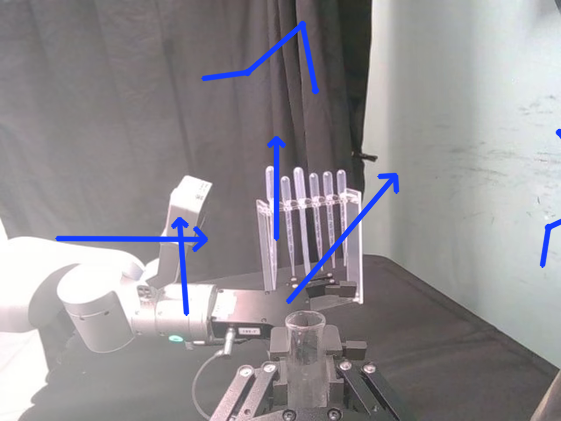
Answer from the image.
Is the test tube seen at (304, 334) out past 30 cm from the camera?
no
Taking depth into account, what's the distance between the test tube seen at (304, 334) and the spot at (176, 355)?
about 40.5 cm
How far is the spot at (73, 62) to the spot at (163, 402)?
about 105.8 cm
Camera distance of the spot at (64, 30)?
about 101.6 cm
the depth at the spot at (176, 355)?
about 48.9 cm
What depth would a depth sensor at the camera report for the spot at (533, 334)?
about 76.0 cm
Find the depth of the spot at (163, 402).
about 40.3 cm
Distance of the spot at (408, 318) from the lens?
about 53.0 cm
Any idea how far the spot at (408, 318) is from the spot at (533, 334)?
about 44.3 cm
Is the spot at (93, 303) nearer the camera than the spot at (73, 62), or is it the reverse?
the spot at (93, 303)
